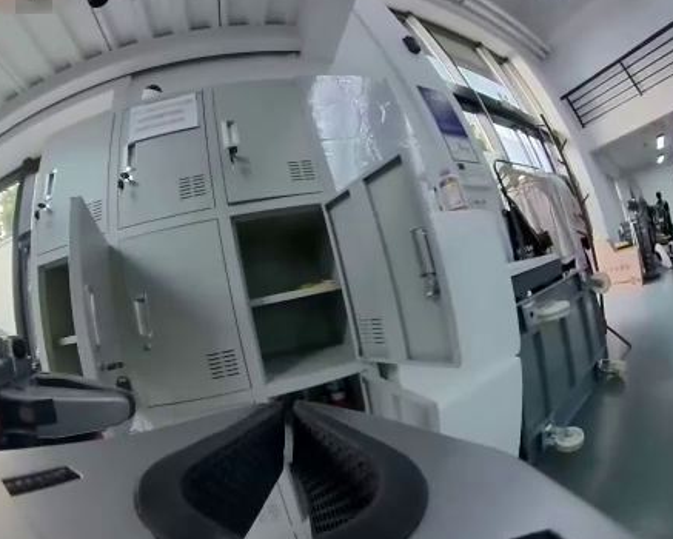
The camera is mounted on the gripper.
Prompt: Find the depth of the spot at pixel 191,376. Answer in centimetres. Number only.
Response: 43.7

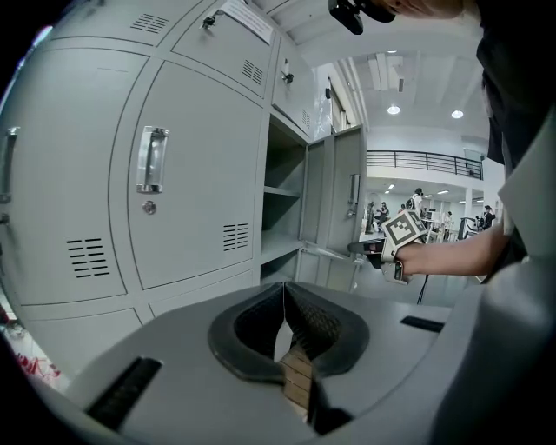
Prompt: Find the depth of the spot at pixel 287,218. Answer in centimetres. Number only.
Response: 67.3

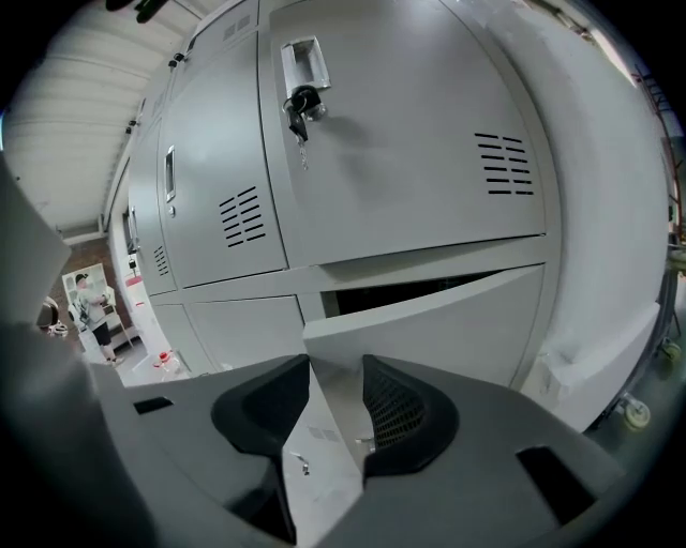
Prompt: Find the depth of the spot at pixel 406,350. Answer in centimetres. Number only.
Response: 10.4

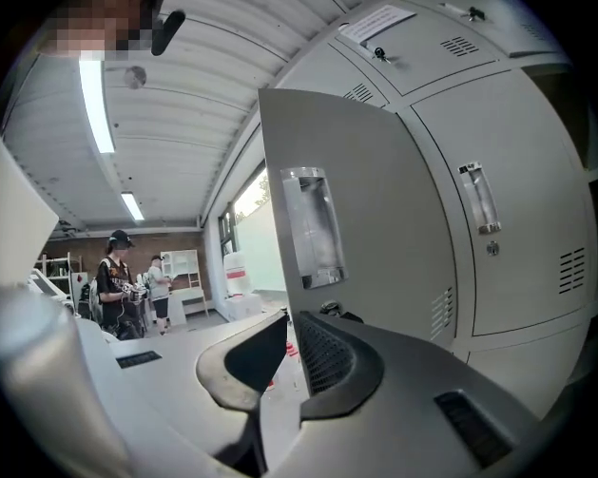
Prompt: Find the depth of the spot at pixel 396,227. Answer in centimetres. Number only.
Response: 14.3

